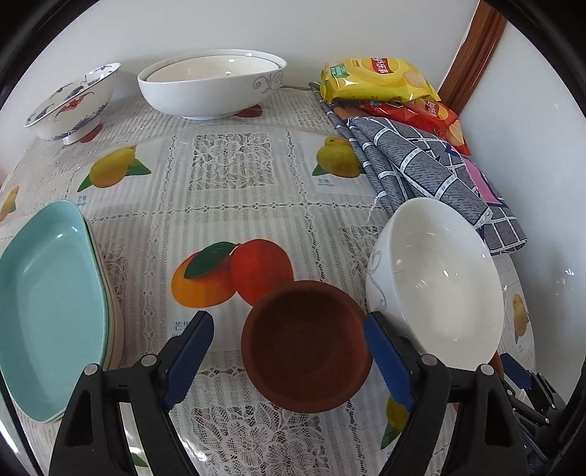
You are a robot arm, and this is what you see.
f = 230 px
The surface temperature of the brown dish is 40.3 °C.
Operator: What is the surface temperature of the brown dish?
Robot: 40.3 °C
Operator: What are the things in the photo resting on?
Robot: A table with a fruit-patterned cloth
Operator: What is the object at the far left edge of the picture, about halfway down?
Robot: It is a bowl with a pale teal inside.
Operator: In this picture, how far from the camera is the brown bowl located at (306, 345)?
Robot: 12.3 centimetres.
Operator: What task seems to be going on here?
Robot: The gripper seems to be handling or arranging dishes on the table.
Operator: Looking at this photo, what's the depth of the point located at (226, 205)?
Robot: 17.4 centimetres.
